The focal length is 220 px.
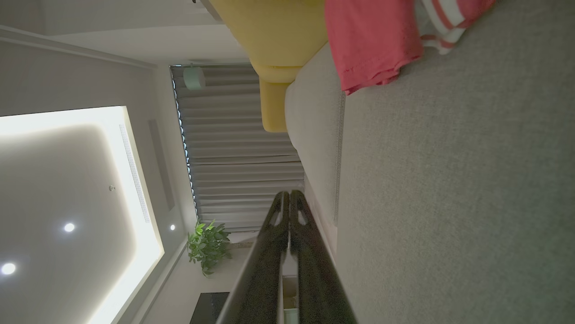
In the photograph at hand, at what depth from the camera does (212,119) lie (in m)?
3.578

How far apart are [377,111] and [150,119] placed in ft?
11.917

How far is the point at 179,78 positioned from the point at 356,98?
3.784 metres

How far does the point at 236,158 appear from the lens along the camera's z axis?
3.810 meters

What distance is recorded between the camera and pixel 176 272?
3.273 m

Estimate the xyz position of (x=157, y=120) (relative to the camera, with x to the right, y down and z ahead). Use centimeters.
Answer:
(-196.4, -89.5, 329.4)

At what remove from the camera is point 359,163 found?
0.952ft

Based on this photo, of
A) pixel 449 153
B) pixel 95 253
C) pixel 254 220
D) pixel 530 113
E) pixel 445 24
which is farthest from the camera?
pixel 254 220

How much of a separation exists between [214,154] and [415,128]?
3869 millimetres

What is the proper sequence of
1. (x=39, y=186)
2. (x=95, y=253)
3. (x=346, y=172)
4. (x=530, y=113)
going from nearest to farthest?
(x=530, y=113) → (x=346, y=172) → (x=39, y=186) → (x=95, y=253)

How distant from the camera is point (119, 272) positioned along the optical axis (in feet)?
7.788

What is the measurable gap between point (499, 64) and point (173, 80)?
3.982 metres

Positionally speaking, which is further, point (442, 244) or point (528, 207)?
point (442, 244)

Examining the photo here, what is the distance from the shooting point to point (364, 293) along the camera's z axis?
0.928 feet

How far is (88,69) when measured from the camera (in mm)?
2113

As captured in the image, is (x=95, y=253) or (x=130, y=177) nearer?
(x=95, y=253)

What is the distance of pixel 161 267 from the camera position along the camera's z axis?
10.273 ft

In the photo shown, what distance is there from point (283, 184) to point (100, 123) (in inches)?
103.94

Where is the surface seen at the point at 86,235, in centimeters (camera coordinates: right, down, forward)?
(-187.5, 51.8, 199.5)

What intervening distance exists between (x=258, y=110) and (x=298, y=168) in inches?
46.66

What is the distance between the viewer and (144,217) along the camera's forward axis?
2.818 m

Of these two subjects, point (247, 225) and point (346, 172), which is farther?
point (247, 225)

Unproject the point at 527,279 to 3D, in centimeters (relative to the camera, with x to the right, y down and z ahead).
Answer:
(11.4, 4.7, 9.8)
